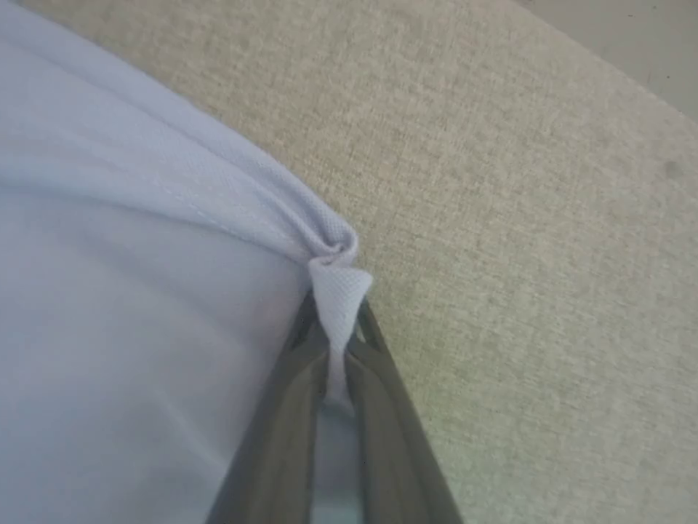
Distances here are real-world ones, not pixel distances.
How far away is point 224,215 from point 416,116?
0.073 metres

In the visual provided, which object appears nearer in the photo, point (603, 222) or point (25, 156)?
point (25, 156)

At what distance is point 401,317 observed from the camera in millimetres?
117

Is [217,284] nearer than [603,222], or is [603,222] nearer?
[217,284]

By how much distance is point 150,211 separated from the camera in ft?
0.352

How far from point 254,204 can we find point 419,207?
5.5 centimetres

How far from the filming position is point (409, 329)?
0.117 m

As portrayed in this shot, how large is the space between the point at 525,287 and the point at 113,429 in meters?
0.139

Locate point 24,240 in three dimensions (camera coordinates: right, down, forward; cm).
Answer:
(-10.1, -0.7, 10.1)

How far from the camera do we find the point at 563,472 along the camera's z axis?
0.407ft

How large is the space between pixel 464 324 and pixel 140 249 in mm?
108

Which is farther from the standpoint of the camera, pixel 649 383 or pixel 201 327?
pixel 649 383

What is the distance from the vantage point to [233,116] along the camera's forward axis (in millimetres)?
112

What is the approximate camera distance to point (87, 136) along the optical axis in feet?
0.331

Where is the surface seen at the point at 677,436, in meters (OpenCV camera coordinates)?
(0.123, 0.065, 0.137)

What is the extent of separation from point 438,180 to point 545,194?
0.041 meters

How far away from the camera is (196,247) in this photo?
0.110 meters

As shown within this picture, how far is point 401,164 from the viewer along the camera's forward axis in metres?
0.123

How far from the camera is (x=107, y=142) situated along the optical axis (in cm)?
10.2

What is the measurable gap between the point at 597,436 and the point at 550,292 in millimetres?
52

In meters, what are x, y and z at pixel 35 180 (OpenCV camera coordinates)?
(-0.095, -0.025, 0.100)
